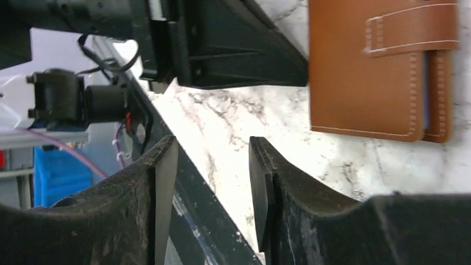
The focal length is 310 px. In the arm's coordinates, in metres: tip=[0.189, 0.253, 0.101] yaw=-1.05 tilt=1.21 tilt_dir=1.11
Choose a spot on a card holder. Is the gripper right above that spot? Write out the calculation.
Card holder: pixel (384, 42)
Spot straight below the gripper: (316, 132)
Offset right in the picture: about 0.047 m
Offset up in the picture: about 0.047 m
Picture right, in the arm's axes = (cos(yaw), sin(yaw)) = (cos(-1.05), sin(-1.05)) = (0.498, -0.867)
Picture up, in the arm's axes = (-sin(yaw), cos(yaw)) = (0.867, 0.498)
Move = offset right * picture right + offset up * picture up = 0.047 * (0.498, -0.867) + 0.047 * (0.867, 0.498) = (0.064, -0.017) m
Goal = tip + move = (0.189, 0.253) + (0.064, -0.017) = (0.253, 0.236) m
Distance to move = sqrt(0.064^2 + (-0.017)^2) = 0.066 m
Lined up (within 0.02 m)? 0.066 >= 0.02, so no
